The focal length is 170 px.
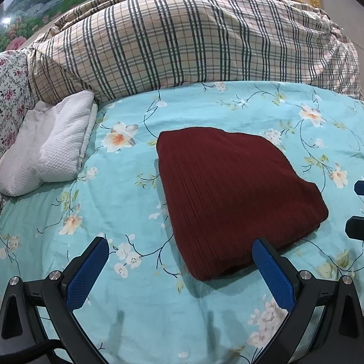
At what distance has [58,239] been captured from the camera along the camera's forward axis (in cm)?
25.2

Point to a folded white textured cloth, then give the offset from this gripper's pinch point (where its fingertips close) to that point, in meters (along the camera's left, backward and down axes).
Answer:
[46, 145], offset (0.326, -0.191, -0.129)

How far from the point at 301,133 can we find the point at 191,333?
1.652 ft

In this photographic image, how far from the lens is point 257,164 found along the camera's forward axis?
24.6 centimetres

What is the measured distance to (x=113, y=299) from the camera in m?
0.188

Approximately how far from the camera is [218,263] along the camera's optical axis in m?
0.167

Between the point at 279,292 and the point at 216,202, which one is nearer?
the point at 279,292

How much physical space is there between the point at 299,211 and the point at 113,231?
288 millimetres

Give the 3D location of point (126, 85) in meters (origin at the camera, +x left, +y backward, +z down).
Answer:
(0.176, -0.470, -0.307)

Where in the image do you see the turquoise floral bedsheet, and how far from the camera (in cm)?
(117, 196), 30.6 cm

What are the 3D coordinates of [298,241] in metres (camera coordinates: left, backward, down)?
(-0.182, -0.213, 0.091)

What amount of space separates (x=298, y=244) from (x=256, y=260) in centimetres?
17.6

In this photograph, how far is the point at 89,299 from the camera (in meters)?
0.186

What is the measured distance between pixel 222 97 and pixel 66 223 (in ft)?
1.701

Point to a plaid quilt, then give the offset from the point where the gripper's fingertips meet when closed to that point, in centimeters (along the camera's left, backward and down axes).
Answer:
(184, 45), offset (-0.9, -26.1, -44.0)

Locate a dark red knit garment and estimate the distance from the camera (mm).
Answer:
(229, 193), 206 mm

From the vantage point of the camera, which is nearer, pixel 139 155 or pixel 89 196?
pixel 89 196

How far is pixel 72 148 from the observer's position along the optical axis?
35.3 cm

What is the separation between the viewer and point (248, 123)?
409 mm

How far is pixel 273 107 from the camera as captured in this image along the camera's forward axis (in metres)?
0.433

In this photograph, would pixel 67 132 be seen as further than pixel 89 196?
Yes
